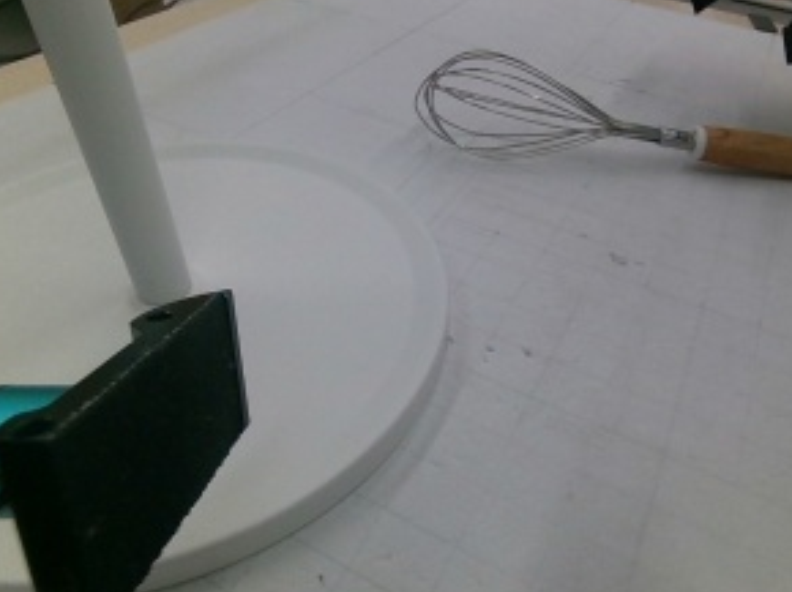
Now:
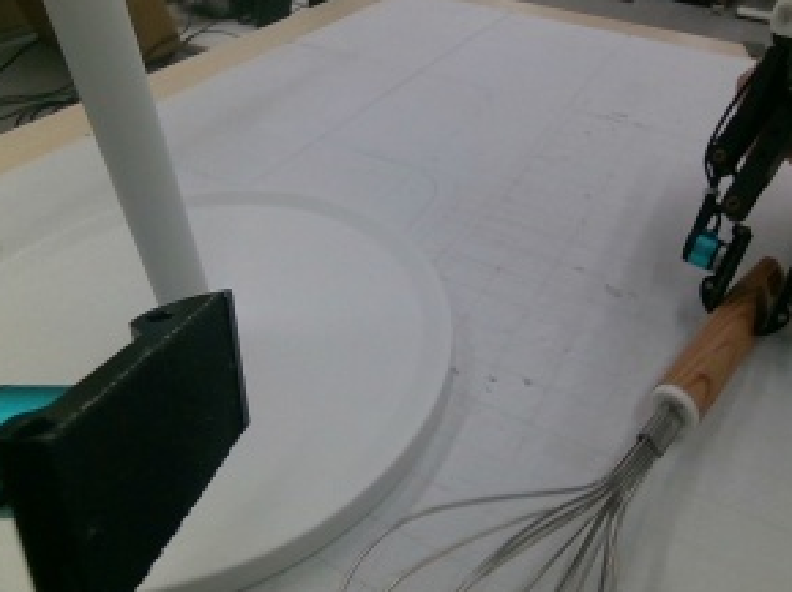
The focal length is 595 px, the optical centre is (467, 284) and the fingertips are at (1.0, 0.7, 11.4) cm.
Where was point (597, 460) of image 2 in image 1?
[603, 437]
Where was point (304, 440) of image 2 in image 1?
[285, 410]
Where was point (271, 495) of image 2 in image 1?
[248, 469]
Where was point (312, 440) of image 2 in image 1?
[294, 410]
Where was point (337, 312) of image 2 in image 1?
[322, 274]
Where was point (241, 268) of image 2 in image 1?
[218, 225]
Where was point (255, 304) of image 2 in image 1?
[234, 264]
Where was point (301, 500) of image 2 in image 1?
[280, 475]
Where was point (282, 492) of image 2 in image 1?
[260, 466]
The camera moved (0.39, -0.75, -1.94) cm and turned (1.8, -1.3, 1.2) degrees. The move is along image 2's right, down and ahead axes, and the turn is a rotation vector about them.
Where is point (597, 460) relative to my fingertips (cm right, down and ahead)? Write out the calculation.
Match in image 1: (603, 437)
Lens distortion: small
Without the rotation = (603, 437) rotated by (-1.8, 1.3, -1.2) degrees = (622, 455)
Disparity in x = 622 − 597 = 25 px
Pixels from centre = 622 − 467 = 155 px
Depth = (focal length × move right − pixels from centre × move ahead) ÷ disparity = (595 × 0.39 − 155 × (-1.94)) ÷ 25 = (232.05 − (-300.7)) ÷ 25 = 532.75 ÷ 25 = 21.3 cm
Right of the camera = (x − centre x) × depth ÷ focal length = (597 − 467) × 21.3 ÷ 595 = 4.7 cm
Down from the camera = (y − centre y) × depth ÷ focal length = (460 − 284) × 21.3 ÷ 595 = 6.3 cm
From the fingertips = (right, down, depth) − fingertips = (4.7, 6.3, 21.3) − (1.0, 0.7, 11.4) = (3.7, 5.6, 9.9) cm
If I closed now, would that point be between the fingertips? no
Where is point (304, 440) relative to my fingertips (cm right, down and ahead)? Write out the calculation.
Match in image 1: (285, 410)
Lens distortion: small
Without the rotation = (285, 410) rotated by (-1.8, 1.3, -1.2) degrees = (301, 432)
Disparity in y = 432 − 440 = -8 px, too small to triangulate
Depth ≈ 20.1 cm
Right of the camera = (x − centre x) × depth ÷ focal length = (304 − 467) × 20.1 ÷ 595 = -5.5 cm
Down from the camera = (y − centre y) × depth ÷ focal length = (440 − 284) × 20.1 ÷ 595 = 5.3 cm
From the fingertips = (right, down, depth) − fingertips = (-5.5, 5.3, 20.1) − (1.0, 0.7, 11.4) = (-6.5, 4.6, 8.7) cm
If I closed now, would that point be between the fingertips? no
